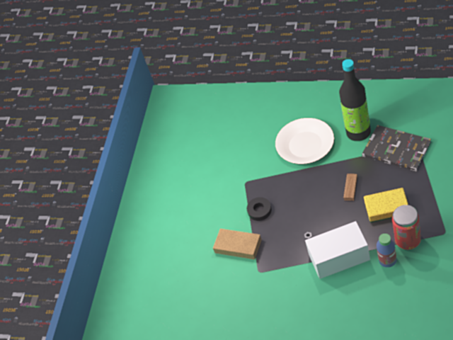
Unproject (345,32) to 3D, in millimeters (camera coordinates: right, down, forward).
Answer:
(523, -603, 4045)

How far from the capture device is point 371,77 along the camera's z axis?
12.630 ft

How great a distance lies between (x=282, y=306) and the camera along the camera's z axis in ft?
8.215

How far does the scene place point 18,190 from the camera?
3882 mm

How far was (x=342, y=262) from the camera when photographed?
250.2 cm

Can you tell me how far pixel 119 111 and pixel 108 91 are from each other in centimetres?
131.0

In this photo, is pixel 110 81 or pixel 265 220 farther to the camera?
pixel 110 81

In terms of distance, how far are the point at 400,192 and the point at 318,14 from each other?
1.720 metres

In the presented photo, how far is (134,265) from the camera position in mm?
2690

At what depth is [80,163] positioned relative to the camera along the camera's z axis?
3.899 metres

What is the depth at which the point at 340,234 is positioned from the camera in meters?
2.514

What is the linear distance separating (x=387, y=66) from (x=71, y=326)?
1.945 metres

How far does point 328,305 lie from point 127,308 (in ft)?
1.865

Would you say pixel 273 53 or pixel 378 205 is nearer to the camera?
pixel 378 205

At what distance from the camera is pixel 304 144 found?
2827 millimetres

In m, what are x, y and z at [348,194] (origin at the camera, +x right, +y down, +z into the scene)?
(0.353, 0.071, 2.665)

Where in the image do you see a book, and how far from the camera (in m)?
[396, 147], 2.735 m

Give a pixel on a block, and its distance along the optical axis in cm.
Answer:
(350, 187), 267.8 cm

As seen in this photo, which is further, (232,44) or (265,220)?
(232,44)
